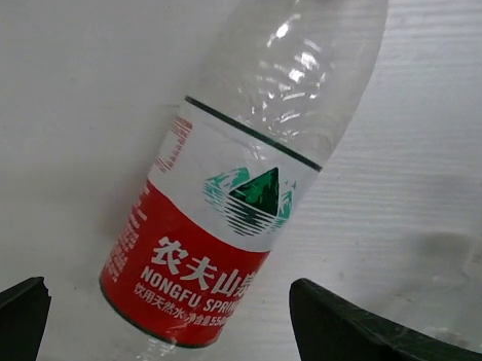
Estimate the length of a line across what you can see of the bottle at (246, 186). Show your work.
Real size ~ 5.6 cm
Opposite edges: (163, 141), (292, 211)
Size in pixels = sqrt((292 - 163)**2 + (211 - 141)**2) = 147 px
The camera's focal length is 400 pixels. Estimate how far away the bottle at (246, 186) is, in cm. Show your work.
Depth = focal length * real size / size in pixels = 400 * 5.6 / 147 = 15.2 cm
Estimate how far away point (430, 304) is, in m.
0.209
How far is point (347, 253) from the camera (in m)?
0.206
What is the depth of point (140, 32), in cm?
18.6
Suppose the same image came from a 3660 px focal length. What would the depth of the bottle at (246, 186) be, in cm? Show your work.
Depth = focal length * real size / size in pixels = 3660 * 5.6 / 147 = 139.4 cm
